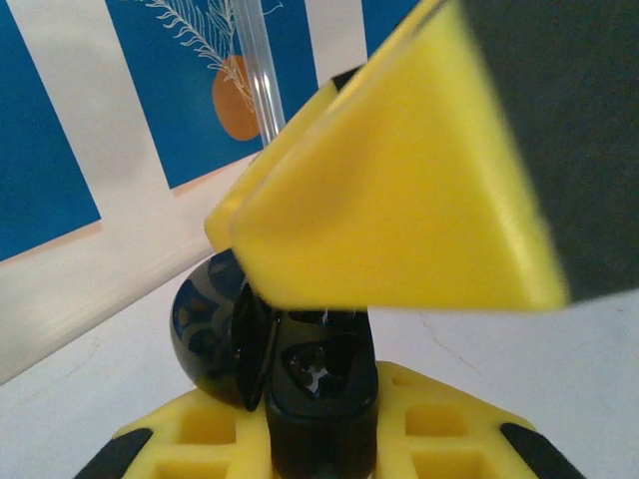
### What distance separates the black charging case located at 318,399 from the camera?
It's 6.5 cm away.

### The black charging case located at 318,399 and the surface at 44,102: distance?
My estimate is 60.8 cm.

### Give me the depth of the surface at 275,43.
77.2 cm from the camera.

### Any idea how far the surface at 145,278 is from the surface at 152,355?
It comes to 20.5 cm.

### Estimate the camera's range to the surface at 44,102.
Its depth is about 50.8 cm.

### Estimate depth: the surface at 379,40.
Around 66.2 cm.

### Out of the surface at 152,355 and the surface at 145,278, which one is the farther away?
My answer is the surface at 145,278.

